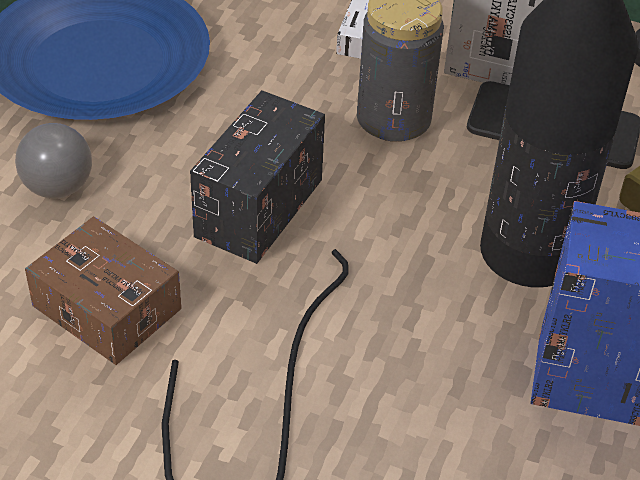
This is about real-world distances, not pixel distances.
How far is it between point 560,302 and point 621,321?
0.046 meters

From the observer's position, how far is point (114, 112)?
1.182 m

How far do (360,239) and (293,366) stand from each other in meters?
0.156

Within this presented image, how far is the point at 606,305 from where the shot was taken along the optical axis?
892 millimetres

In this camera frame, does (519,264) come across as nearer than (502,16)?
Yes

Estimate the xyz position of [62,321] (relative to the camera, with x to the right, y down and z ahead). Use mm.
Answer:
(-209, 66, 1020)

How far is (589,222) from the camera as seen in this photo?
91.0 cm

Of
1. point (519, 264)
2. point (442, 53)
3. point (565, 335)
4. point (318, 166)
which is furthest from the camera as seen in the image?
point (442, 53)

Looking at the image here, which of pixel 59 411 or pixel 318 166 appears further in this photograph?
pixel 318 166

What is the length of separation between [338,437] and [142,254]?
21.9 centimetres

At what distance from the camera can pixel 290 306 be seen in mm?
1052

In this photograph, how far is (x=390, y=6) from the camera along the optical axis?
111.7cm

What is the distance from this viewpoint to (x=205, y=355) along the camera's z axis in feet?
3.325

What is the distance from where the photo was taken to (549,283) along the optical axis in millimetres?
1074

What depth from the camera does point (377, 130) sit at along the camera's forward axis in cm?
118.5

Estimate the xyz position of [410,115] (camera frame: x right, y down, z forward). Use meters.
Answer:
(0.084, -0.116, 1.168)

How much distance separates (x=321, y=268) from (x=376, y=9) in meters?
0.236
